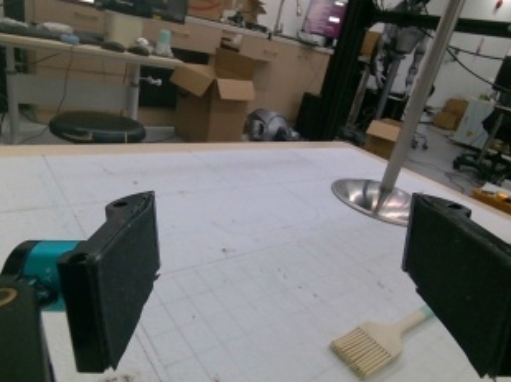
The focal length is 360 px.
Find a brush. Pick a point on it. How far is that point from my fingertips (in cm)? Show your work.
Where the fingertips would meet: pixel (280, 217), depth ≈ 11.2 cm
Brush: pixel (378, 341), depth ≈ 25.5 cm
Forward = object depth - fingertip depth = 25.5 - 11.2 = 14.3 cm
Right of the fingertips ≈ 8.4 cm
Down from the fingertips ≈ 9.9 cm
Straight-line distance = sqrt(forward^2 + right^2 + down^2) = sqrt(14.3^2 + 8.4^2 + 9.9^2) = 19.3 cm
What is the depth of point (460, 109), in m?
4.236
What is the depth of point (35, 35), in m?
1.400
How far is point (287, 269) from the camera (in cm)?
31.9
